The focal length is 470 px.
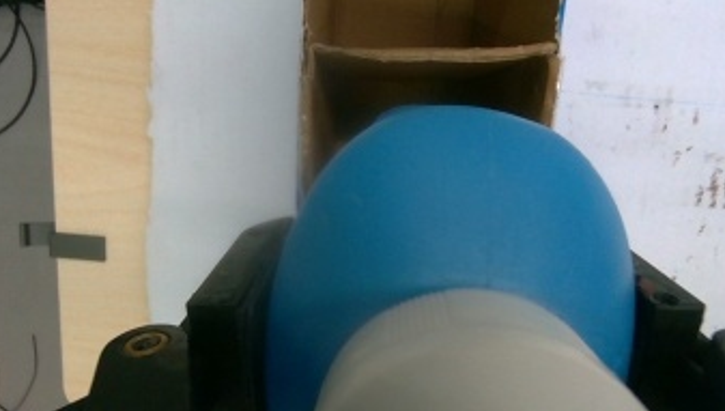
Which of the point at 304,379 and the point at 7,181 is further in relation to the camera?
the point at 7,181

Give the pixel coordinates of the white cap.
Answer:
[478,394]

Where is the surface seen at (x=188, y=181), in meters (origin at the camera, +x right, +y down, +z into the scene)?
(-0.133, -0.018, 0.361)

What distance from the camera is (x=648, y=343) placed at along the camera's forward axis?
0.07 meters

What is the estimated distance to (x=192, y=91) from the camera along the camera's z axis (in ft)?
1.15

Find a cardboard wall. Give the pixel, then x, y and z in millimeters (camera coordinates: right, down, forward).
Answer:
[424,54], at (24, -58, 182)

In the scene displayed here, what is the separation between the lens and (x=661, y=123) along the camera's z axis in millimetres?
345

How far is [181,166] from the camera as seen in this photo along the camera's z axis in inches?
14.15

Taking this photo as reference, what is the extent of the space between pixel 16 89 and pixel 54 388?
68.8 cm

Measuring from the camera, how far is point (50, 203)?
1.05 meters

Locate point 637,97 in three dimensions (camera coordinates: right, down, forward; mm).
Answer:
(205, -80, 342)

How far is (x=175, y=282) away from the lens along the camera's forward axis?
37.7 centimetres

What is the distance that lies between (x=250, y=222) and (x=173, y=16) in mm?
160

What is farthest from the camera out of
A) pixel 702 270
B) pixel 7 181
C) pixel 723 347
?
pixel 7 181

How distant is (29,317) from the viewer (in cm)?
108.9

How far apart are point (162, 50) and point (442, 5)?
205 mm

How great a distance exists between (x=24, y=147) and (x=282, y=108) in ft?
3.14

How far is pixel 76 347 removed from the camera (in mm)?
400

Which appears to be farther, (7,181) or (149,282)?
(7,181)
